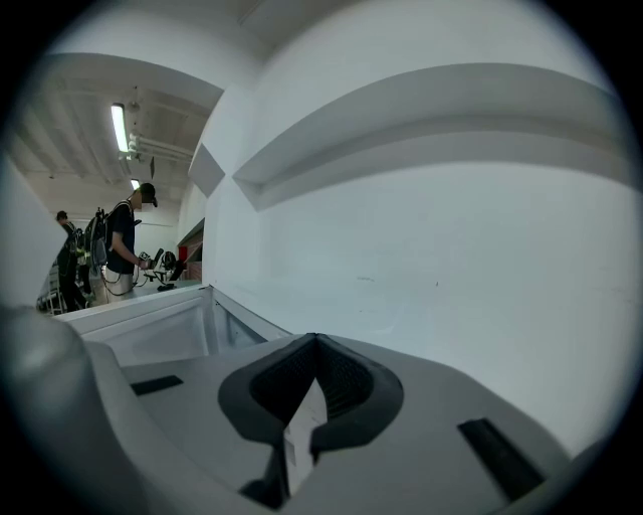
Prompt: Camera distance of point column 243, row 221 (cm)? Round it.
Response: About 70 centimetres from the camera.

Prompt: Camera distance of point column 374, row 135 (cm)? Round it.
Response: About 37 centimetres from the camera.

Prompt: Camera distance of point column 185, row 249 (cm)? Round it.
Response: About 275 centimetres from the camera.

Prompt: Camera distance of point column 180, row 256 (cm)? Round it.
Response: About 266 centimetres from the camera.

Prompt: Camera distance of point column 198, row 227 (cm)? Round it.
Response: About 146 centimetres from the camera.

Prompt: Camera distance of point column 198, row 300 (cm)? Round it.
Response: About 30 centimetres from the camera.

